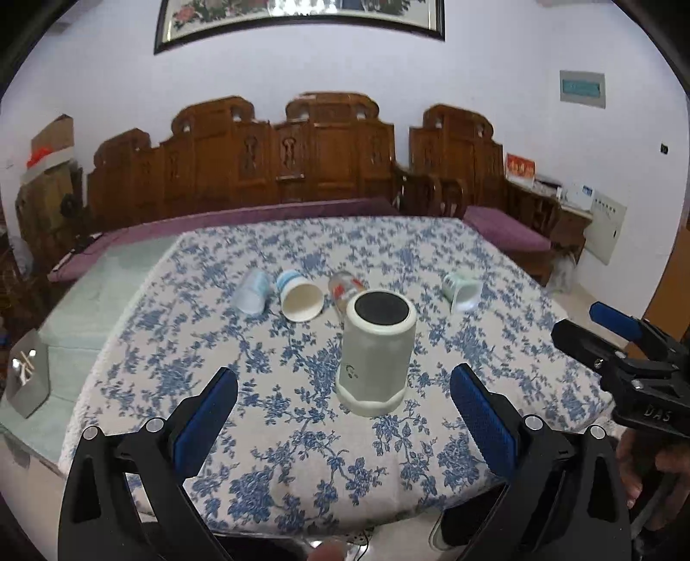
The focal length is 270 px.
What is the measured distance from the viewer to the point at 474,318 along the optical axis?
0.450 metres

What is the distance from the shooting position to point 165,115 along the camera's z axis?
1.062 m

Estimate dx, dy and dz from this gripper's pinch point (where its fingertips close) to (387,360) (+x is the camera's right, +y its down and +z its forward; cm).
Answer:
(4.0, 2.9, 11.5)

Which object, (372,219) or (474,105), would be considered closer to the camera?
(372,219)

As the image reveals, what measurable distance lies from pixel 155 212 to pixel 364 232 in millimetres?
1368

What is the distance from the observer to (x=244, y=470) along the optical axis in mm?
228

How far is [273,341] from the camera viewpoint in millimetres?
396

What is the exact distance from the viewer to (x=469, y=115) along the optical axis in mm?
1282

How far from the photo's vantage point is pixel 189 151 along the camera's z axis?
1191mm

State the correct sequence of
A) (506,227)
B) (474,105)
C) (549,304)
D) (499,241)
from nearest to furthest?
1. (549,304)
2. (499,241)
3. (506,227)
4. (474,105)

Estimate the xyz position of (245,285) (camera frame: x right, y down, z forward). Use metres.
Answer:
(-0.167, -0.012, 0.426)

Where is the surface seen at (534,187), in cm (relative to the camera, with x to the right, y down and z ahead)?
(137.5, -76.5, 144.7)

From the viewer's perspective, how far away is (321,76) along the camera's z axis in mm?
1126

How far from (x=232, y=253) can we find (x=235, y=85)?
47.92 inches

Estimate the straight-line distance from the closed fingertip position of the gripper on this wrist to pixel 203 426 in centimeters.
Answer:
7.5

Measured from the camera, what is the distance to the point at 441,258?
2.102ft

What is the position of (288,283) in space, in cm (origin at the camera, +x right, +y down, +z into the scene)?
(-9.2, -1.6, 42.4)

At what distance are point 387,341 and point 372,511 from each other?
180mm

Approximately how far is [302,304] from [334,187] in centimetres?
114.6

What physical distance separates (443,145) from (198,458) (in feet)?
5.730

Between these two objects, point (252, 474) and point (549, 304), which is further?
point (549, 304)

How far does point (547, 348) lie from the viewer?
0.377 m

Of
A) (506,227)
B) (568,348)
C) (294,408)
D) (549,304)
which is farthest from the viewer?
(506,227)

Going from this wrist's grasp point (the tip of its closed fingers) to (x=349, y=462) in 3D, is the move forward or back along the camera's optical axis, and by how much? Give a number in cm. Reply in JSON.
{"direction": "forward", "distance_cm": 11.5}

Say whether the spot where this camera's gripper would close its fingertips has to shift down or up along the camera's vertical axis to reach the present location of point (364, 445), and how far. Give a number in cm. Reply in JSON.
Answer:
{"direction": "down", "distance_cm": 13.7}

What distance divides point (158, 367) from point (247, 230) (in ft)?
1.760

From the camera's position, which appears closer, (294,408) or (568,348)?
(568,348)
